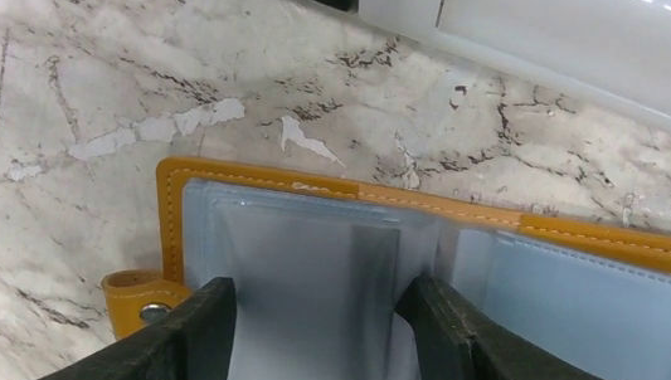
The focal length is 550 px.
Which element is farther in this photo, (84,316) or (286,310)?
(84,316)

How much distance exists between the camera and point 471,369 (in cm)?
8.8

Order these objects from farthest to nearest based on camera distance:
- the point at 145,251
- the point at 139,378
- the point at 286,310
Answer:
the point at 145,251
the point at 286,310
the point at 139,378

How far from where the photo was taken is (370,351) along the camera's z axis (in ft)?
0.502

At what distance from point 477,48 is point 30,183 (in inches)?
6.02

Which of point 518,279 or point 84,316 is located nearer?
point 518,279

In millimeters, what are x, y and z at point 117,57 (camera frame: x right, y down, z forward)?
(-62, -38, 160)

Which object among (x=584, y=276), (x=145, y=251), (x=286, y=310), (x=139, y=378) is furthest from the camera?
(x=145, y=251)

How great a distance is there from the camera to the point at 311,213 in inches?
5.77

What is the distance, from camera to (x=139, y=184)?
0.170 meters

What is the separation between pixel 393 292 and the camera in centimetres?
14.6

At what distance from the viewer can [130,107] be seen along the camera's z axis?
16.3 cm

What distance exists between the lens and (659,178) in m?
0.127

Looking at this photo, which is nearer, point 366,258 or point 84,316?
point 366,258

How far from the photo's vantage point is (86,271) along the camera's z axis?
187 mm

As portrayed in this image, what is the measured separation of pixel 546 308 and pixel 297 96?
0.086 m

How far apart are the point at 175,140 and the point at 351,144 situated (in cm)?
5.3

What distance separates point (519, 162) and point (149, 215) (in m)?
0.112

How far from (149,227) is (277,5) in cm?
8.0

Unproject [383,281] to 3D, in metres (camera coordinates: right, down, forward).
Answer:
(0.013, 0.025, 0.146)

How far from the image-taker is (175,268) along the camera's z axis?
0.547 ft

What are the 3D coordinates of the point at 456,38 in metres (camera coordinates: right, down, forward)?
(0.022, -0.027, 0.100)

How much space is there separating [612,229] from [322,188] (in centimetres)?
7.4
